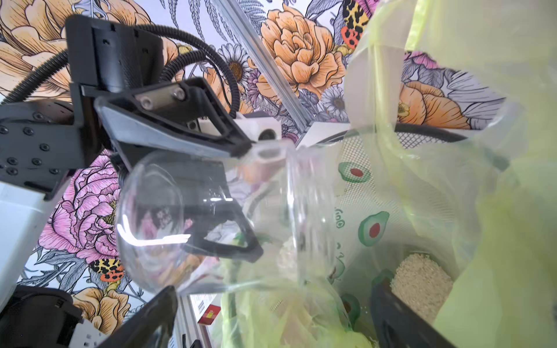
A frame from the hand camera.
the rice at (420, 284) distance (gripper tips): 31.8 cm
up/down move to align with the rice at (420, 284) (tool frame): down 17.6 cm
